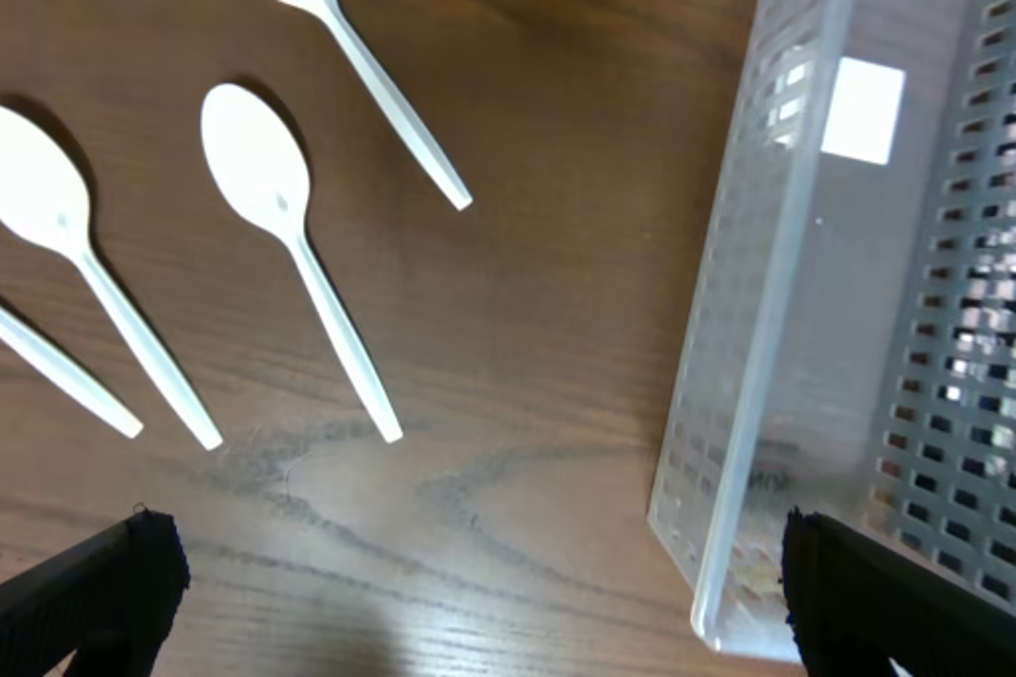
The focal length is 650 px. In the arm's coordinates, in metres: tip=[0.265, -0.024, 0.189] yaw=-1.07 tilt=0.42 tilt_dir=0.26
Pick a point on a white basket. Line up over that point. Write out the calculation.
White basket: at (888, 396)
Spot straight below the gripper: (426, 372)
Error right in the image ~ 0.222 m
Error up in the image ~ -0.012 m
Image right, in the arm's axes = (cos(yaw), sin(yaw)) = (cos(-1.07), sin(-1.07)) = (0.480, -0.877)
Image up, in the arm's axes = (-sin(yaw), cos(yaw)) = (0.877, 0.480)
Move = error right * image right + error up * image up = 0.222 * (0.480, -0.877) + (-0.012) * (0.877, 0.480) = (0.096, -0.200) m
Target = tip + move = (0.265, -0.024) + (0.096, -0.200) = (0.361, -0.224) m
Distance to move = sqrt(0.096**2 + (-0.200)**2) = 0.222 m
Lined up before the move (within 0.02 m)? 0.222 >= 0.02, so no
